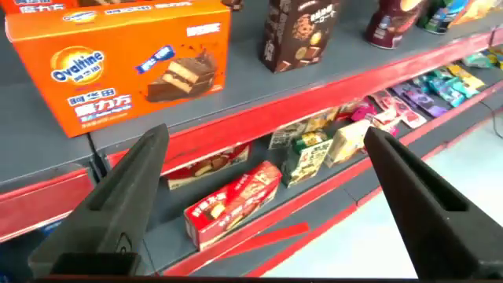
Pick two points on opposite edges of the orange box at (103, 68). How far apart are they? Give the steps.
True size ≈ 17.0 cm
Opposite edges: (29, 73), (226, 60)
Size in the image = sqrt((226 - 29)^2 + (73 - 60)^2) = 197 px
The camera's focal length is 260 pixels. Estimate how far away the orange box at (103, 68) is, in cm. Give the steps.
Distance = focal length * true size / size in the image = 260 * 17.0 / 197 = 22.4 cm
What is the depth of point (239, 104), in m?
0.30
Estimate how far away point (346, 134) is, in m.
0.66
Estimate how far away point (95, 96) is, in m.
0.23
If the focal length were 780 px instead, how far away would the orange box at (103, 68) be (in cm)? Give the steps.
Distance = focal length * true size / size in the image = 780 * 17.0 / 197 = 67.3 cm
